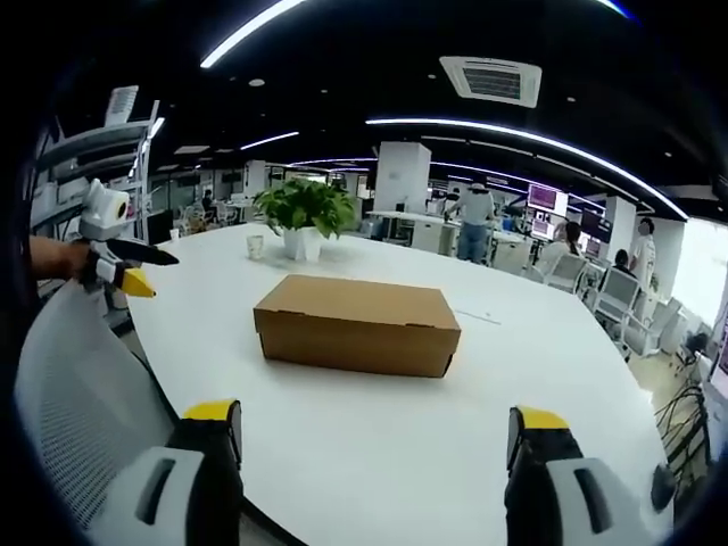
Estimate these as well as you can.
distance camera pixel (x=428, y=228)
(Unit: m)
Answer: Its depth is about 3.278 meters.
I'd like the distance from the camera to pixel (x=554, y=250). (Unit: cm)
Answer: Maybe 201.4 centimeters.
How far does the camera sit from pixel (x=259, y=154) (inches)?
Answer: It's 207.5 inches away.
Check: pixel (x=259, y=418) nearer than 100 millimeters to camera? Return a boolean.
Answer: False
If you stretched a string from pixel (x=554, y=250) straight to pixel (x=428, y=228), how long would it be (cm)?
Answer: I get 178.3 centimeters.
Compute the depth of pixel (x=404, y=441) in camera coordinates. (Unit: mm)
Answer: I'd say 240 millimeters.
